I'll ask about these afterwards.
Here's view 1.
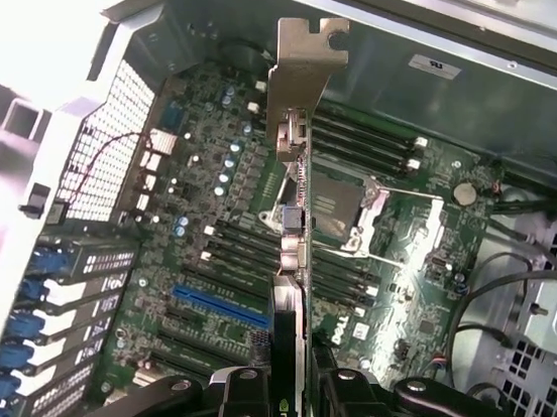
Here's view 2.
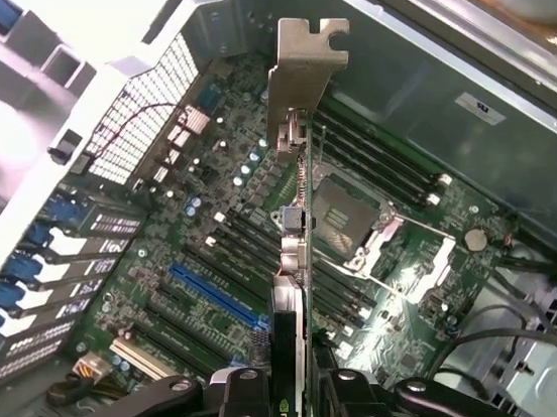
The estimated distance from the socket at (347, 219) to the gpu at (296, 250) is 21.4 cm.
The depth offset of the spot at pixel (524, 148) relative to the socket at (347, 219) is -9.8 cm.
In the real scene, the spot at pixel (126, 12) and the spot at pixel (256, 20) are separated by 17.8 cm, point to point.
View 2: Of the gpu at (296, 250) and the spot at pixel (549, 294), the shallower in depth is the gpu at (296, 250).
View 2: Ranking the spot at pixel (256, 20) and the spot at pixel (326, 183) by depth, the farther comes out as the spot at pixel (326, 183).
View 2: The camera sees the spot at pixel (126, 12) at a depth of 39.6 cm.
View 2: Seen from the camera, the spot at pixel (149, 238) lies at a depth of 35.5 cm.
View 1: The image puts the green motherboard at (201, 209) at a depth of 35.7 cm.
